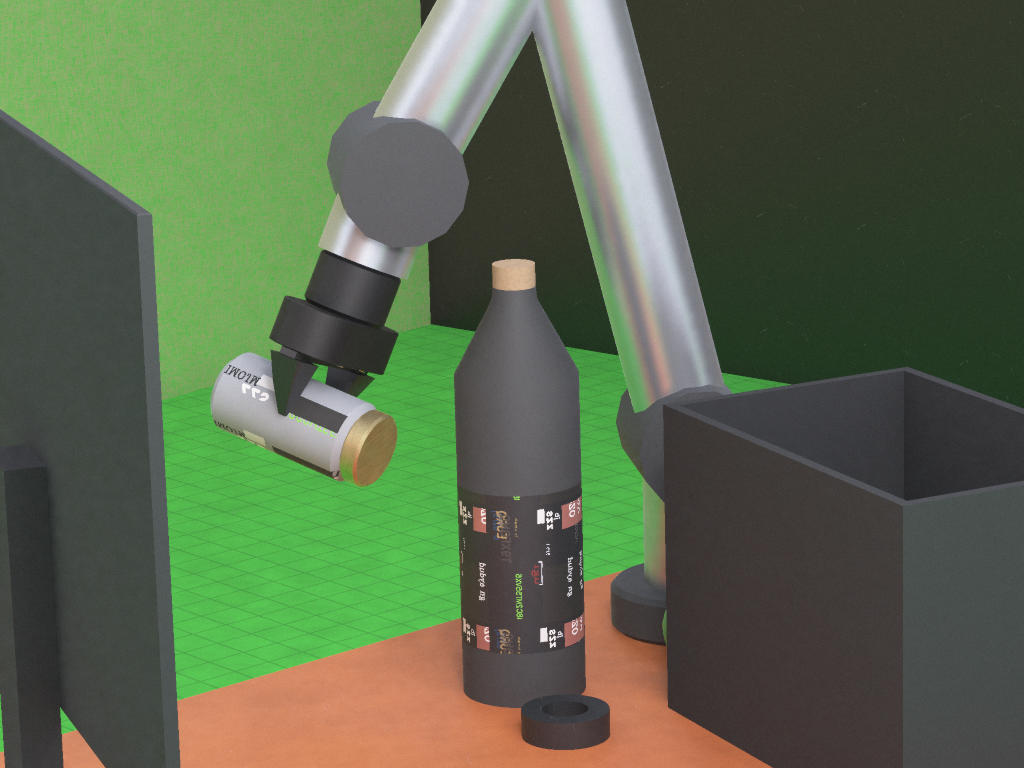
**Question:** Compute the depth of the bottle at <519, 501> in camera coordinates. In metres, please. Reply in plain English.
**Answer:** Depth: 2.43 m.

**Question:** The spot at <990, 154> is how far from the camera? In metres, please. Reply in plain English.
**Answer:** Close to 5.51 m.

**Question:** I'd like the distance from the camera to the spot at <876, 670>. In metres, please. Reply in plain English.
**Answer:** Roughly 2.20 m from the viewpoint.

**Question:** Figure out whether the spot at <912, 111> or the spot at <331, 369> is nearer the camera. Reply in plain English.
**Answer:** It looks like the spot at <331, 369> is nearer.

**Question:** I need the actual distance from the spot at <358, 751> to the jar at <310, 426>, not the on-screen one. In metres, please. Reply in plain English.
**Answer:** 0.26 m

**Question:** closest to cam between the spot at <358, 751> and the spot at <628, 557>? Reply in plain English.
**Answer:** The spot at <358, 751> sits closer.

